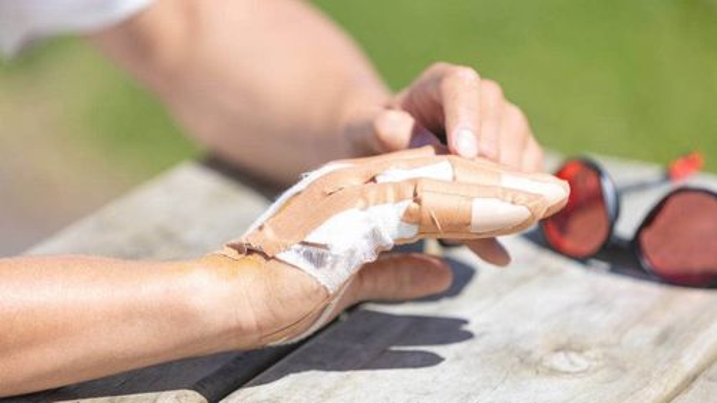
1. Who's farther from the camera here, the red tinted lens located at (x=580, y=214) or the point at (x=86, y=300)?
The red tinted lens located at (x=580, y=214)
2. Given the point at (x=35, y=319) and the point at (x=631, y=309), return the one closer to the camera.
The point at (x=35, y=319)
3. From where this photo was taken, how far away is the point at (x=255, y=253), in centimeters?
About 85.5 centimeters
4. For the log: distance between the red tinted lens located at (x=580, y=214) and the point at (x=86, y=300), in centimeters?
About 29.8 centimeters
5. The point at (x=35, y=319) is how far from the point at (x=631, y=309), in centimeters?
About 30.6 centimeters
